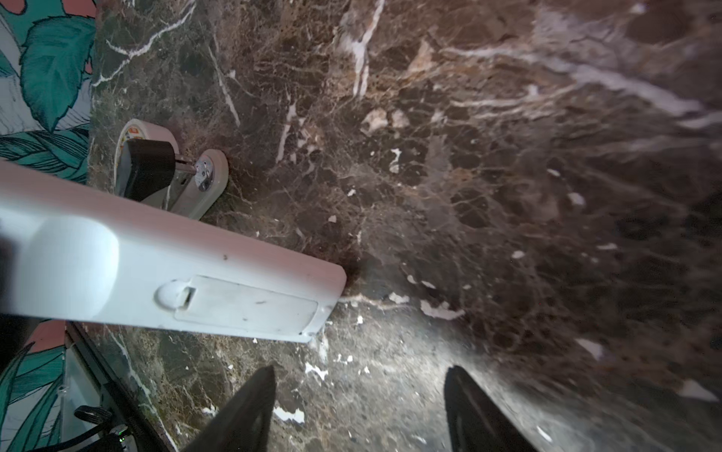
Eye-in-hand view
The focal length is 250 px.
Query: Which sits in front relative to the camera, the tape roll near (x=136, y=129) or the remote control near (x=117, y=254)?
Result: remote control
Query: What's the range from the camera to point (x=161, y=365) (centimetres)?
Result: 27.7
Query: How distant is point (x=572, y=187) from the remote control near (x=117, y=254) (centimetres)?
Result: 17.0
Query: In this picture, how far from the camera is point (x=187, y=213) (centimetres)?
Result: 22.9
Query: Say the depth of point (x=455, y=403). [centimetres]
Result: 8.1
